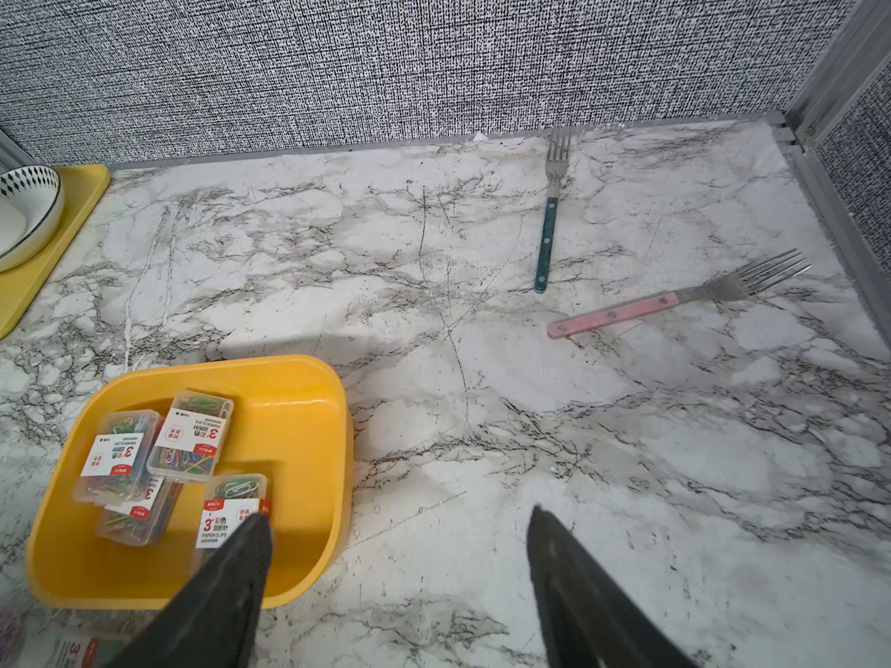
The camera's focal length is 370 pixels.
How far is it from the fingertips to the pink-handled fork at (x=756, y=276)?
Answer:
approximately 434 mm
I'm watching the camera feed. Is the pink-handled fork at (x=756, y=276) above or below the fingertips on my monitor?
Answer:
above
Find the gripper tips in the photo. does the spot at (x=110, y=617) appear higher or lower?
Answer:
lower
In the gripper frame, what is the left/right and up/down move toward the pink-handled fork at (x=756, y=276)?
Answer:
335 mm right; 32 mm down
